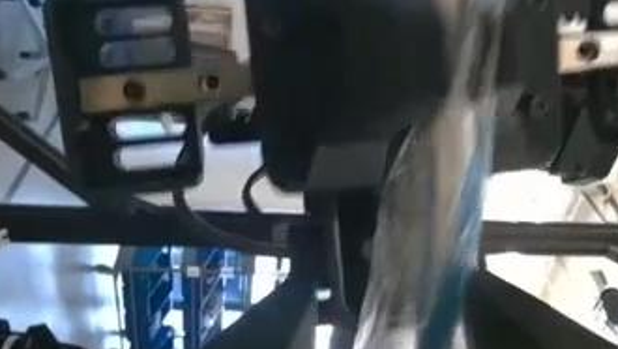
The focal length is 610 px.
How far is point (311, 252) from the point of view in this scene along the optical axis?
0.196 metres

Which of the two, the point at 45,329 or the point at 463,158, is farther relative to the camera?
the point at 45,329

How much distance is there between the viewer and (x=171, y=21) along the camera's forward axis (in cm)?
17.4

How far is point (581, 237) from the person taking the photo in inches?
28.23

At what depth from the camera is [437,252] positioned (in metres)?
0.101

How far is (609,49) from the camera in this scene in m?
0.164

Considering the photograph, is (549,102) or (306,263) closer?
(549,102)

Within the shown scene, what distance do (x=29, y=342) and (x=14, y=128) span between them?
1.141 feet

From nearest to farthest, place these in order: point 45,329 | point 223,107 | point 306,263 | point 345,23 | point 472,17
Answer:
1. point 472,17
2. point 345,23
3. point 223,107
4. point 306,263
5. point 45,329

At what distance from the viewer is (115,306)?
495.6cm

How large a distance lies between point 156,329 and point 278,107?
510.4 cm

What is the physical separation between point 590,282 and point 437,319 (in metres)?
3.290

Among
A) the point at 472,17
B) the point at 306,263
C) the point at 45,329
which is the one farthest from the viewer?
the point at 45,329

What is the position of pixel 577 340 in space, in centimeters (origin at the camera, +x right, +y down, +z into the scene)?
(3.4, 2.1, 7.4)

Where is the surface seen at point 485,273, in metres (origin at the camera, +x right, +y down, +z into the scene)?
(0.030, 0.017, 0.100)

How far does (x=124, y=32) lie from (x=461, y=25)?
0.110 metres

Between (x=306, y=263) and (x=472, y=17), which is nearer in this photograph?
(x=472, y=17)

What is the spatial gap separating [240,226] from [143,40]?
523mm

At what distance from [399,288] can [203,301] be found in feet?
16.755

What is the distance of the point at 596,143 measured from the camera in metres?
0.181

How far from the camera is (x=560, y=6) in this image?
167mm

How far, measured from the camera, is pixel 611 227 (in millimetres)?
727

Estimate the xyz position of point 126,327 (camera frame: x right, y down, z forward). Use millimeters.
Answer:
(-1457, 1228, 4925)
